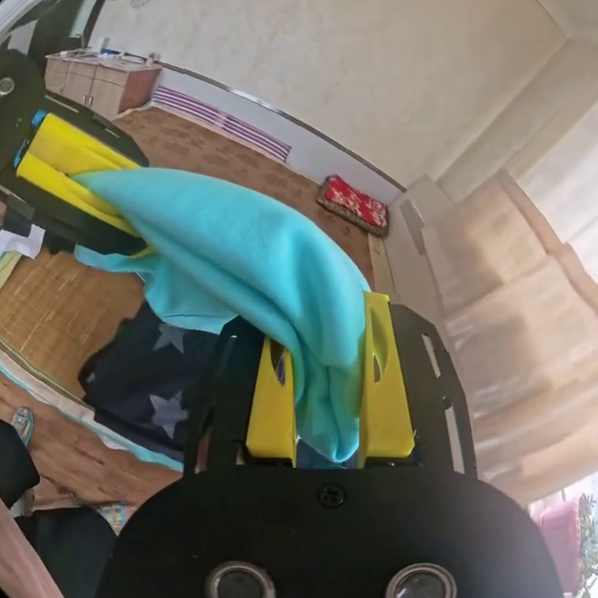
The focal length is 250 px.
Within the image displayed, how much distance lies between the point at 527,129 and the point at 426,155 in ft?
2.965

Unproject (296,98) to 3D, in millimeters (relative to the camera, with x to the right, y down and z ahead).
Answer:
(-69, -1622, 1691)

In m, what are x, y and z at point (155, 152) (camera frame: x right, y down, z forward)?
(-0.961, -0.939, 1.371)

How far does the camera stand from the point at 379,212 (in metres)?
2.052

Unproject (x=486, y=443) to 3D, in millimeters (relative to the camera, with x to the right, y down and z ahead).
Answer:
(731, 586, 735)

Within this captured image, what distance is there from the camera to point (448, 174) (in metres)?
1.768

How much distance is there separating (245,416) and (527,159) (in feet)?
6.086

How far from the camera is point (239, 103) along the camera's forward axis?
1.774 meters

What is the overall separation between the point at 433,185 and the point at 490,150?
0.567 m

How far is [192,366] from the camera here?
43.5 centimetres

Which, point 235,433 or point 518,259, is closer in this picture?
point 235,433

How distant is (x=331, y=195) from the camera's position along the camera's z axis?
73.75 inches

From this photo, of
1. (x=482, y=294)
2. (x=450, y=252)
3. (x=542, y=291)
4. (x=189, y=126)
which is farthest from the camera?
(x=189, y=126)

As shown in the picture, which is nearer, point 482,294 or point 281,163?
point 482,294

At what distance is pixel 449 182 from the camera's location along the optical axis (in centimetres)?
170.7

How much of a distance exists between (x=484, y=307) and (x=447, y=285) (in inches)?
11.23

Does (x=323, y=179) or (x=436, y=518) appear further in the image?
(x=323, y=179)

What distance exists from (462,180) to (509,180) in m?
0.560

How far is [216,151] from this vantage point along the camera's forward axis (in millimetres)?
1693

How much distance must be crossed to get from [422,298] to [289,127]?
1.740 meters

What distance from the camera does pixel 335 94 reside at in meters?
1.620

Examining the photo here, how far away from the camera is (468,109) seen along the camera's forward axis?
1447 mm

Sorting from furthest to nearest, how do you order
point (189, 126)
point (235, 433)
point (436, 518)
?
1. point (189, 126)
2. point (235, 433)
3. point (436, 518)
